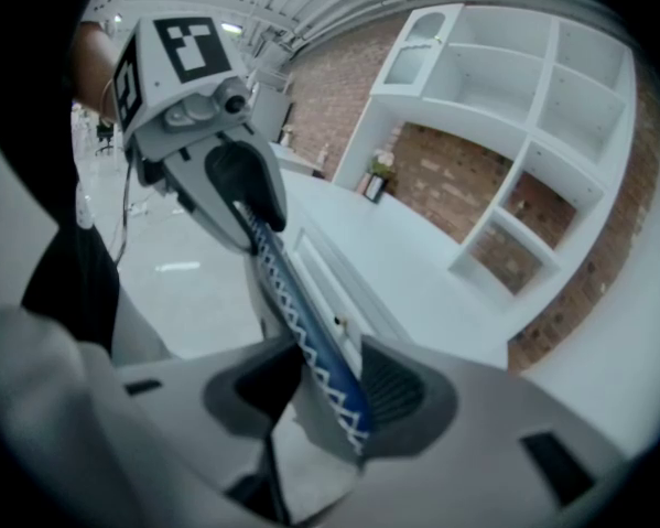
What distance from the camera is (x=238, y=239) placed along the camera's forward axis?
0.118 metres

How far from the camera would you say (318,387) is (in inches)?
3.69

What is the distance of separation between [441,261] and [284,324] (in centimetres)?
60.1

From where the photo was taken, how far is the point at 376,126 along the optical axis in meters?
0.711

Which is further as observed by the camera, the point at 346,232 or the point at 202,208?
the point at 346,232

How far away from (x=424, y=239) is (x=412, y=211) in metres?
0.166

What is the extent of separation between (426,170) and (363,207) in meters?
0.451

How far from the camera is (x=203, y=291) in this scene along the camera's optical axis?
2.810 feet

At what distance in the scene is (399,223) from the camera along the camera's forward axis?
2.413 ft

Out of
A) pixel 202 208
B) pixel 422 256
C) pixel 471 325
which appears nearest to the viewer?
pixel 202 208

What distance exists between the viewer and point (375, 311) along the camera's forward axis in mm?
259

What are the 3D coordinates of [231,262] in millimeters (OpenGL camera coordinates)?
(-739, 3, -1128)

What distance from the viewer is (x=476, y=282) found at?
0.508m

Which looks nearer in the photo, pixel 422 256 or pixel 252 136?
pixel 252 136

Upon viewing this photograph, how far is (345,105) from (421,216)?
125.9 cm

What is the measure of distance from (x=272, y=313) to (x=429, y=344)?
22.4cm

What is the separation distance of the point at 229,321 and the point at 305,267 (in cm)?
71.2

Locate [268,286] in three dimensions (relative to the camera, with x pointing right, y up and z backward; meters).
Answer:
(-0.048, -0.017, -0.123)

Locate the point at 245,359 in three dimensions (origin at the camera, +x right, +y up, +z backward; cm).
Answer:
(-3.8, -4.4, -6.4)

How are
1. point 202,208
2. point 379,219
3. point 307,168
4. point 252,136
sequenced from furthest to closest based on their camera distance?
point 307,168, point 379,219, point 252,136, point 202,208

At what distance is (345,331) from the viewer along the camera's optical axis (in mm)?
317

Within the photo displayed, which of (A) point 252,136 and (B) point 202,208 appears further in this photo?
(A) point 252,136

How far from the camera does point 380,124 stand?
71.0cm
